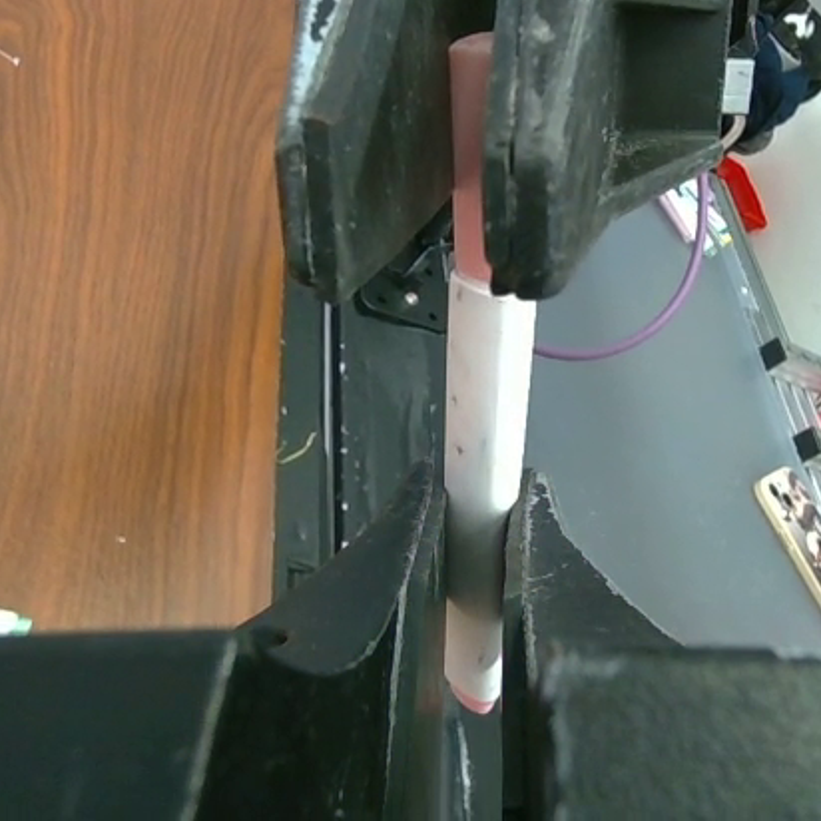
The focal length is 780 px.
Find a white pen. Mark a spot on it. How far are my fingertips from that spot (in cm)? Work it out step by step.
Where the fingertips would meet: at (479, 477), depth ≈ 14.8 cm
White pen: at (491, 327), depth ≈ 10.8 cm
Ahead = object depth - fingertip depth = 10.8 - 14.8 = -4.0 cm
Right of the fingertips ≈ 0.4 cm
Down from the fingertips ≈ -2.7 cm
Total distance = √(ahead² + right² + down²) = √((-4.0)² + 0.4² + (-2.7)²) = 4.8 cm
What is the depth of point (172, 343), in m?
0.410
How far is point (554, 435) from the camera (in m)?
0.564
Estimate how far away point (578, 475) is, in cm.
55.7
